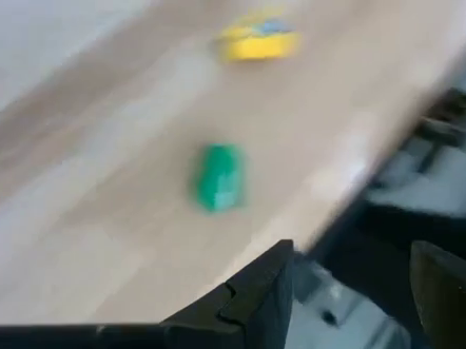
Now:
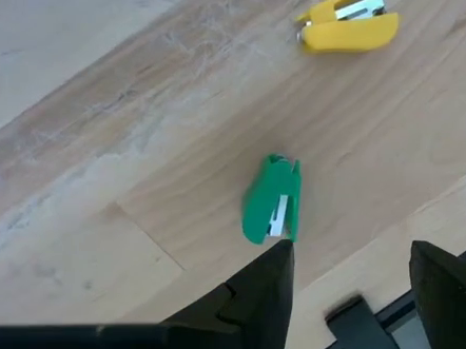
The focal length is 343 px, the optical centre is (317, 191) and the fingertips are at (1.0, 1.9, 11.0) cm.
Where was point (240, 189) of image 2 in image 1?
[190, 173]
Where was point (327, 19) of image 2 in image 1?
[244, 37]
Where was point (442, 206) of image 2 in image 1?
[328, 166]
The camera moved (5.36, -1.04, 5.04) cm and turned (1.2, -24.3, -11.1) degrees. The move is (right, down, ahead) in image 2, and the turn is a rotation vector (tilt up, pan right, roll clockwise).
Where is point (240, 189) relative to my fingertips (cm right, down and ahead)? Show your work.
Match in image 1: (190, 173)
Lens distortion: small
Without the rotation = (190, 173) rotated by (-1.2, 24.3, 11.1) degrees = (345, 172)
Disparity in x = 345 - 240 = 105 px
Pixels from centre = 345 - 317 = 28 px
Depth = (focal length · move right - pixels from centre · move ahead) / disparity = (343 · 5.36 - 28 · 5.04) / 105 = (1838.48 - 141.12) / 105 = 1697.36 / 105 = 16.2 cm
Right of the camera = (x - centre x) · depth / focal length = (240 - 317) · 16.2 / 343 = -3.6 cm
Down from the camera = (y - centre y) · depth / focal length = (189 - 191) · 16.2 / 343 = -0.1 cm
Offset = (right, down, depth) - fingertips = (-3.6, -0.1, 16.2) - (1.0, 1.9, 11.0) = (-4.6, -2.0, 5.2) cm
Is that point where the fingertips would close? no
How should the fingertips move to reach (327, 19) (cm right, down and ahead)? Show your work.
Match in image 1: (244, 37)
Lens distortion: small
Without the rotation = (244, 37) rotated by (-1.2, 24.3, 11.1) degrees = (422, 46)
Disparity in x = 422 - 327 = 95 px
Pixels from centre = 422 - 317 = 105 px
Depth = (focal length · move right - pixels from centre · move ahead) / disparity = (343 · 5.36 - 105 · 5.04) / 95 = (1838.48 - 529.2) / 95 = 1309.28 / 95 = 13.8 cm
Right of the camera = (x - centre x) · depth / focal length = (327 - 317) · 13.8 / 343 = 0.4 cm
Down from the camera = (y - centre y) · depth / focal length = (19 - 191) · 13.8 / 343 = -6.9 cm
Offset = (right, down, depth) - fingertips = (0.4, -6.9, 13.8) - (1.0, 1.9, 11.0) = (-0.6, -8.8, 2.8) cm
Is that point where the fingertips would close? no
